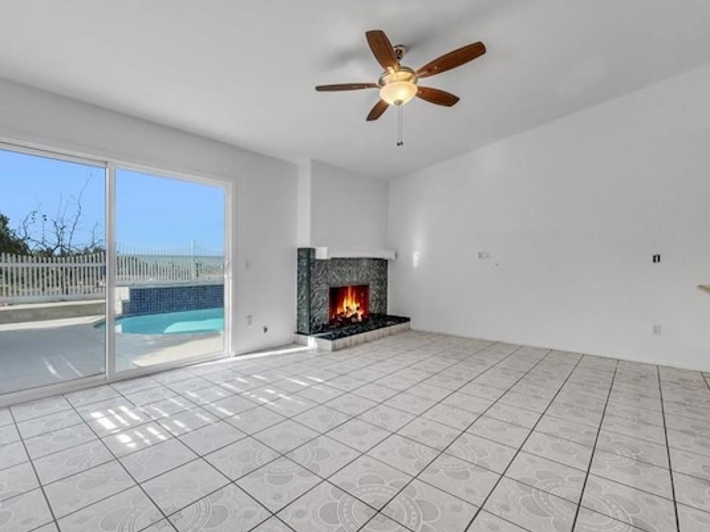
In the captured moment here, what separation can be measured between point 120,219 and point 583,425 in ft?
14.6

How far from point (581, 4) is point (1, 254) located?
5.01 m

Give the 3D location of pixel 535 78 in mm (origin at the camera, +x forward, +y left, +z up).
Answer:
(3628, -1819, 1910)

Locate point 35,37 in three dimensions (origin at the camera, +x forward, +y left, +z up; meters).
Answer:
(2.13, 2.18, 1.55)

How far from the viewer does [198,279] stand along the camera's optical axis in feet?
12.7

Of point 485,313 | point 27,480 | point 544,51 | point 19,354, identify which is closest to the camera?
point 27,480

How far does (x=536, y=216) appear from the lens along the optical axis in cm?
492

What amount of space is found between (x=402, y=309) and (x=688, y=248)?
3719mm

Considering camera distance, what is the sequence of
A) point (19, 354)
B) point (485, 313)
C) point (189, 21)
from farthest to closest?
point (485, 313) > point (19, 354) > point (189, 21)

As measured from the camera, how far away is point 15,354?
268 centimetres

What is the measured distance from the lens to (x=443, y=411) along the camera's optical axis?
2735 millimetres

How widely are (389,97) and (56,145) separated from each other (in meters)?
2.88

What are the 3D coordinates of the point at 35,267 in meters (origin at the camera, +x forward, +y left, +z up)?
(2.70, 2.80, -0.01)

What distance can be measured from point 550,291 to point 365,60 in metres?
3.84

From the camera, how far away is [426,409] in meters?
2.78

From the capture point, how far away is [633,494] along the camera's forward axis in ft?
6.07

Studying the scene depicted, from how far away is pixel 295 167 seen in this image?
4934mm

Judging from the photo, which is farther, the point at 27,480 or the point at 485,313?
the point at 485,313

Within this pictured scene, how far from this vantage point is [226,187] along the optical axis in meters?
4.08

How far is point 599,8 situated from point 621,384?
3.35m

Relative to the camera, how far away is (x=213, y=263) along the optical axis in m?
4.00

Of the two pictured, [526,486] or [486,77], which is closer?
[526,486]

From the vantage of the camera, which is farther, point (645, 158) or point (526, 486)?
point (645, 158)
